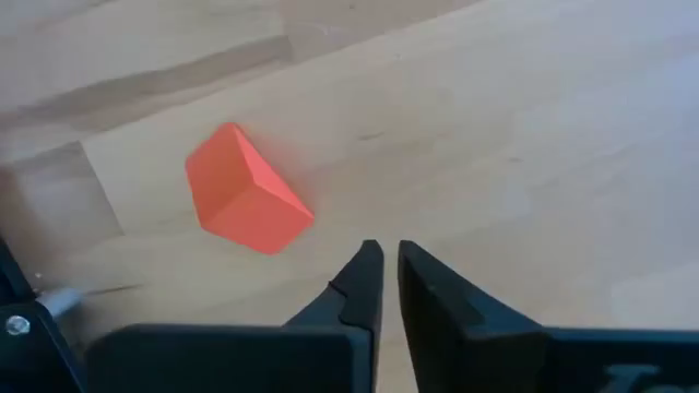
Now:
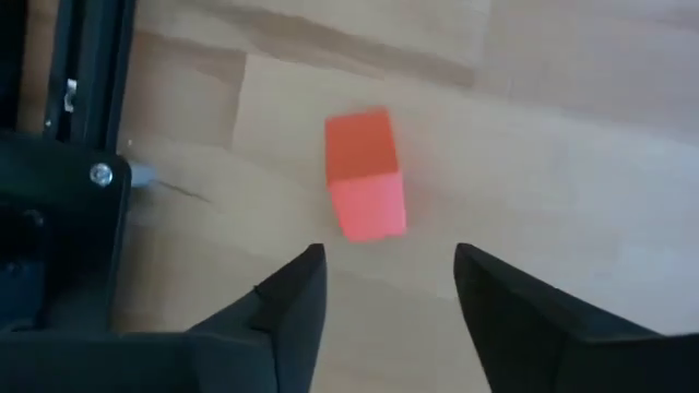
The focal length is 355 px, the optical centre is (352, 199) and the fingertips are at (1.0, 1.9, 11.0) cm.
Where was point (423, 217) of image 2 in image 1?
[321, 199]
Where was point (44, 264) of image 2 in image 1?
out of view
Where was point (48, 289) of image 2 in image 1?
out of view
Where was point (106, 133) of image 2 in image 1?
[10, 283]
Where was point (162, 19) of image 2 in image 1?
out of view
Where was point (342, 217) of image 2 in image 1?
[244, 242]
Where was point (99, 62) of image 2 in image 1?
out of view
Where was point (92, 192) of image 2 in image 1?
[19, 346]
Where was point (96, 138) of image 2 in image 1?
[3, 291]
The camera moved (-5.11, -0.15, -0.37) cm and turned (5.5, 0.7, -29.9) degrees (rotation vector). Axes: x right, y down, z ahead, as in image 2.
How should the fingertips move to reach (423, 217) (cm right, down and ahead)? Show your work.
In image 1: (321, 199)
Lens distortion: small
Corrected for the turn = (321, 199) rotated by (-5.5, -0.7, 29.9) degrees = (312, 215)
Parallax in x = 312 - 423 = -111 px
Pixels from centre = 312 - 352 = -40 px
Depth = (focal length * move right - pixels from centre * move ahead) / parallax = (355 * (-5.11) - (-40) * (-0.37)) / (-111) = (-1814.05 - 14.8) / (-111) = -1828.85 / (-111) = 16.5 cm
Right of the camera = (x - centre x) * depth / focal length = (423 - 352) * 16.5 / 355 = 3.3 cm
Down from the camera = (y - centre y) * depth / focal length = (217 - 199) * 16.5 / 355 = 0.8 cm
Offset = (right, down, depth) - fingertips = (3.3, 0.8, 16.5) - (1.0, 1.9, 11.0) = (2.3, -1.1, 5.5) cm
Between the fingers? no
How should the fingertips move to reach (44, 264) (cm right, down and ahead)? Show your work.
In image 1: out of view, so can't triangulate
Depth ≈ 15.9 cm
Right of the camera ≈ -14.0 cm
Down from the camera ≈ 2.9 cm
Offset = (right, down, depth) - fingertips = (-14.0, 2.9, 15.9) - (1.0, 1.9, 11.0) = (-15.0, 1.0, 4.9) cm
Between the fingers? no
